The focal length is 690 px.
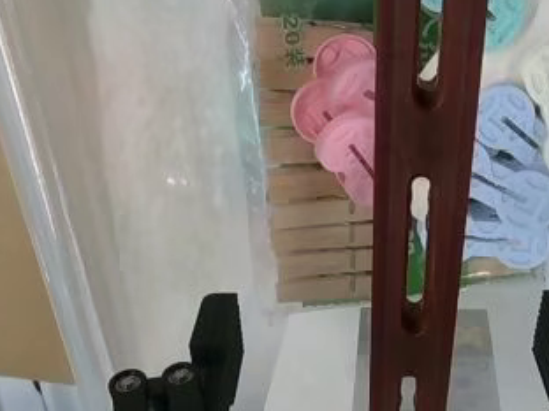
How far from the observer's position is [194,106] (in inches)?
13.73

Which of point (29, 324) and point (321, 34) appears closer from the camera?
point (321, 34)

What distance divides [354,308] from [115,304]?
161mm

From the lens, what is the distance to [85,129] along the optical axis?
14.73 inches

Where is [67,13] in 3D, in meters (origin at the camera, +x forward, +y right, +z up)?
(0.346, -0.098, 0.092)

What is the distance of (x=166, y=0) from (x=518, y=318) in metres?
0.226

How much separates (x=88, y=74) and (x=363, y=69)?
0.505ft

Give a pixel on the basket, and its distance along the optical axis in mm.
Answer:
(13, 85), 362 mm

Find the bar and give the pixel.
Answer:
(407,32)

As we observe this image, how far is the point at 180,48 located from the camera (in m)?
0.335

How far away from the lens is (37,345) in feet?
1.561

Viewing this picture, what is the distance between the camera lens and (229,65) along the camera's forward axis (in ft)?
1.089

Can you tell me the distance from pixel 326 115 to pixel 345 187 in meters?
0.031

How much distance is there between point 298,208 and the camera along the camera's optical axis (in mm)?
322

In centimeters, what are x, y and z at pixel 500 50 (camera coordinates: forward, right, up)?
(27.2, 9.0, 6.2)

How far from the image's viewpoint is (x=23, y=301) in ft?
1.502

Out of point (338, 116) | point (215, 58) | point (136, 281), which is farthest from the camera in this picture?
point (136, 281)

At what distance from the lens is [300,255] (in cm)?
33.4

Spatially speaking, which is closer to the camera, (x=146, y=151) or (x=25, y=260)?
(x=146, y=151)
